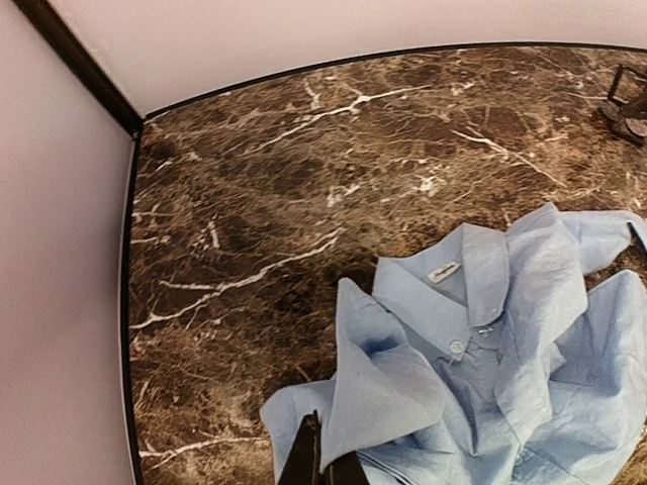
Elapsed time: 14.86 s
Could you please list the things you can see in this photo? In view are a crumpled light blue collared shirt, a brown marbled surface with white veins, pale walls with dark edging, dark gripper tips at the bottom and a dark object at the right edge.
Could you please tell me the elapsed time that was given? The elapsed time given is 14.86 s.
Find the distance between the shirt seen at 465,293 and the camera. about 0.306 metres
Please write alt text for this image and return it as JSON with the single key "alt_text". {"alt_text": "A crumpled light blue collared shirt on a brown marbled surface, with dark gripper tips at the bottom edge."}
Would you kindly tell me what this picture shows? The picture shows a rumpled light blue button-up shirt lying on a dark brown marble-patterned surface, with the tips of a gripper at its near edge.
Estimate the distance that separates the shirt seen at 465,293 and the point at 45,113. about 0.550 metres
